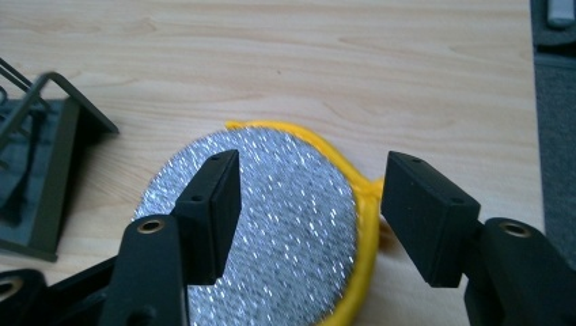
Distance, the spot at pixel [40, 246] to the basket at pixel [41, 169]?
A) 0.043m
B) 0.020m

A

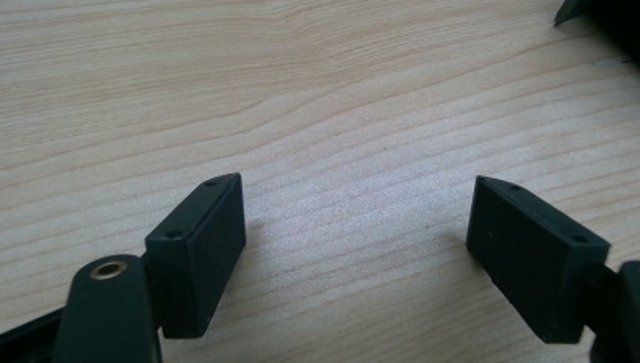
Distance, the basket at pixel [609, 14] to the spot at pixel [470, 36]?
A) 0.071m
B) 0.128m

A

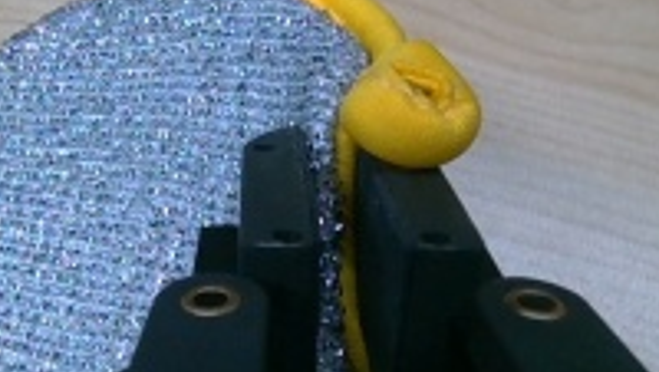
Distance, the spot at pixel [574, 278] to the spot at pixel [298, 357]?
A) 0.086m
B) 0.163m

A

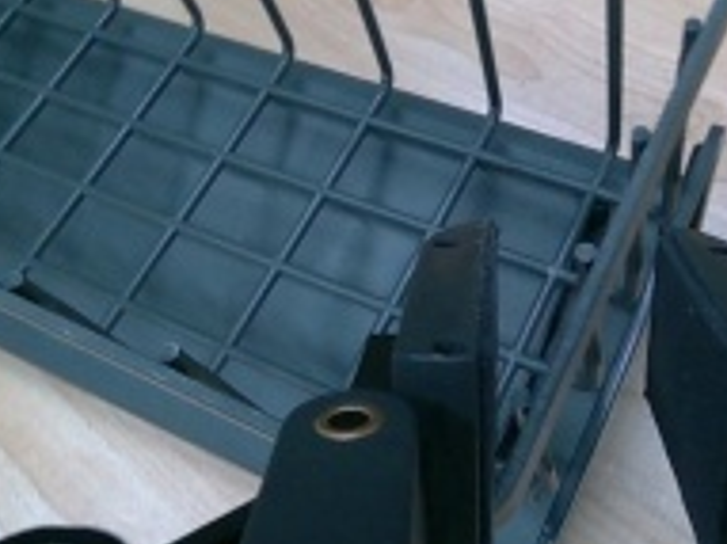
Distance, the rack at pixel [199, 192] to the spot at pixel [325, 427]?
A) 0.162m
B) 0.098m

A

